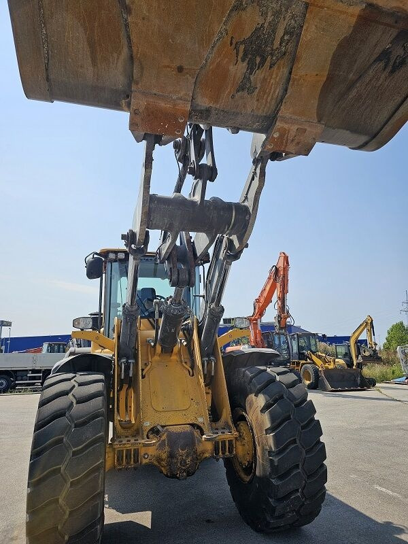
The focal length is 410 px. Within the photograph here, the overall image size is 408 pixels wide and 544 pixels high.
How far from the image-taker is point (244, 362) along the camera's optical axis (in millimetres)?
4605

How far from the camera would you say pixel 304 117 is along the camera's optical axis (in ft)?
7.73

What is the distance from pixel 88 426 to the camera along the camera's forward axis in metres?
2.94

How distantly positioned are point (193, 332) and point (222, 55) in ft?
9.31

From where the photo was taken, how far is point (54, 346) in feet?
77.0

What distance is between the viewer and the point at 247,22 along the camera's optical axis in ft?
6.50

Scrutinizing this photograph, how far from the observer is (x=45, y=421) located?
2912 millimetres

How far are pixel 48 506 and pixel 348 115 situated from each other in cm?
313

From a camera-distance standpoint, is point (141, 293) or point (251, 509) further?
point (141, 293)

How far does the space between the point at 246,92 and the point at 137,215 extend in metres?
1.17

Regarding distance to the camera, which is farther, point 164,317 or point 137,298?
point 137,298

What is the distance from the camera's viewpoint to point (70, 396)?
3104 millimetres

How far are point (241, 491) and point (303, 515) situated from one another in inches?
24.0

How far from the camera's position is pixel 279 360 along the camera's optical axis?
60.7 ft

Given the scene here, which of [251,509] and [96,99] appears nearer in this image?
[96,99]

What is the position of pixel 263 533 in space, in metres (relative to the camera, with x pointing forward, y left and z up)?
(3.38, -0.49, -2.17)

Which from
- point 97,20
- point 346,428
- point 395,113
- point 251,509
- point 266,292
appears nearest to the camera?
point 97,20

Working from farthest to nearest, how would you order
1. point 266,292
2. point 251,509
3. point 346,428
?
point 266,292
point 346,428
point 251,509

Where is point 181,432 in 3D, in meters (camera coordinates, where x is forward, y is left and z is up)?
(3.46, 0.19, -1.36)

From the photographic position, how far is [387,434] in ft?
25.8

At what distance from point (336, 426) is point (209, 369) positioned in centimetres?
571

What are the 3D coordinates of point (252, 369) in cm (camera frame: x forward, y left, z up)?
(389, -46, -93)

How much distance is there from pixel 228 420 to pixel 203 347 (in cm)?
73
